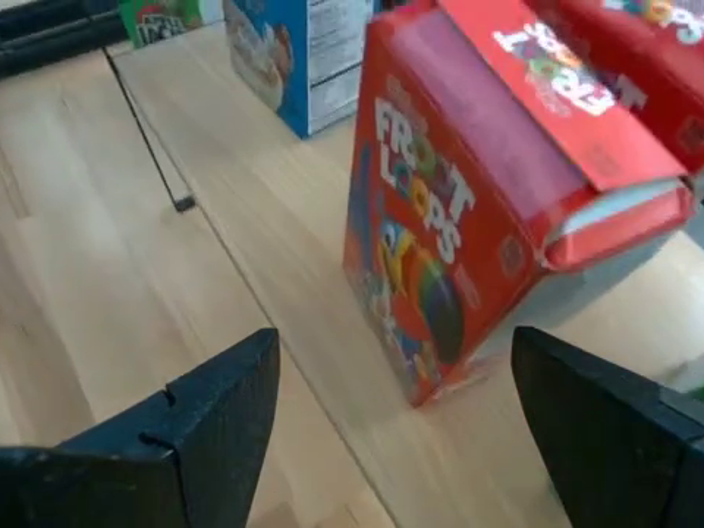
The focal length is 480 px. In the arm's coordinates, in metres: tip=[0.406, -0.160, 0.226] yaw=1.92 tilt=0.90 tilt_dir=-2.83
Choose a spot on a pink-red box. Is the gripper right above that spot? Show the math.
Pink-red box: at (455, 220)
Going straight down, the gripper lands at: (374, 428)
Gap right in the picture ≈ 0.012 m
Gap up in the picture ≈ 0.025 m
Picture right, in the arm's axes = (cos(yaw), sin(yaw)) = (cos(1.92), sin(1.92)) = (-0.342, 0.940)
Picture up, in the arm's axes = (-sin(yaw), cos(yaw)) = (-0.940, -0.342)
Move = gap right × picture right + gap up × picture up = 0.012 × (-0.342, 0.940) + 0.025 × (-0.940, -0.342) = (-0.028, 0.003) m
Target = tip + move = (0.406, -0.160) + (-0.028, 0.003) = (0.378, -0.157) m
Distance to move = √((-0.028)² + 0.003²) = 0.028 m
Lined up (within 0.02 m)? 0.028 ≥ 0.02, so no
